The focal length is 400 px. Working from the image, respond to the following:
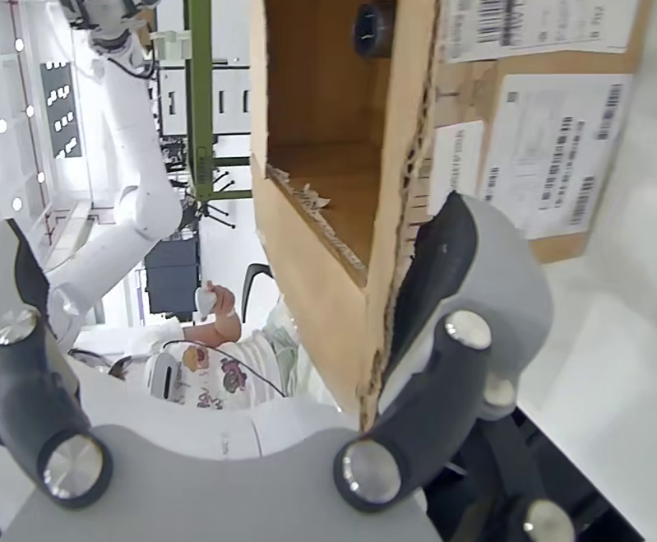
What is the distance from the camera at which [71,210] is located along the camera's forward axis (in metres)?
5.953

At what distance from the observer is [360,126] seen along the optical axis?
510 millimetres

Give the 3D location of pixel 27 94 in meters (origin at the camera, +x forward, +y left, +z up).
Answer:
(5.288, 5.066, 2.906)

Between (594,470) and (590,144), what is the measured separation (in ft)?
0.749

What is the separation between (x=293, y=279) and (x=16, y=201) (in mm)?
7182

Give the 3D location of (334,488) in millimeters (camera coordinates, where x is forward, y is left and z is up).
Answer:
(62, 0, -31)

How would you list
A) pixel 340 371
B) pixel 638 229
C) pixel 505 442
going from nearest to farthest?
pixel 505 442 → pixel 638 229 → pixel 340 371

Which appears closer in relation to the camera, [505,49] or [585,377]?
[505,49]

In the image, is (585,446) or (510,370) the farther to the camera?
(585,446)

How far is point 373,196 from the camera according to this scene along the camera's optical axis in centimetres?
36.6

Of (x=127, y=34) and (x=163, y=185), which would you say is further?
(x=163, y=185)

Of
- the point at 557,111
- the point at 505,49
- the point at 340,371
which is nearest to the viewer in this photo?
the point at 505,49

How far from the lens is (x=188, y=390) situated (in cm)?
90.8

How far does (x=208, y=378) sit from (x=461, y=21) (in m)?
0.934

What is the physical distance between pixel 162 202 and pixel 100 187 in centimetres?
652.0

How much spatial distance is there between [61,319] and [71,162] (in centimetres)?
683.4

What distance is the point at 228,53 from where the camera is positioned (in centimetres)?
174.6

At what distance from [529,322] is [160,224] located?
680 millimetres

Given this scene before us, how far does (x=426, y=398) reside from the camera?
0.240 feet

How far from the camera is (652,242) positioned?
0.260m

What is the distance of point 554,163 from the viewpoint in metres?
0.246

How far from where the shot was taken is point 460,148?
0.706ft

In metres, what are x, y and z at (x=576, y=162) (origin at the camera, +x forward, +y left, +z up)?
(0.254, -0.146, 0.064)
